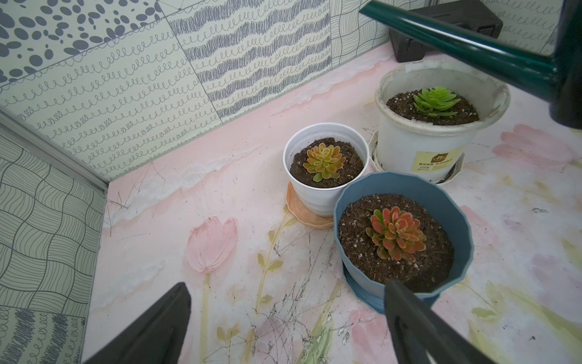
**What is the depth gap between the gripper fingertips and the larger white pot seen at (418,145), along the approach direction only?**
0.227 m

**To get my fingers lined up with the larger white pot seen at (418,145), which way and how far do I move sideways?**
right 0.194 m

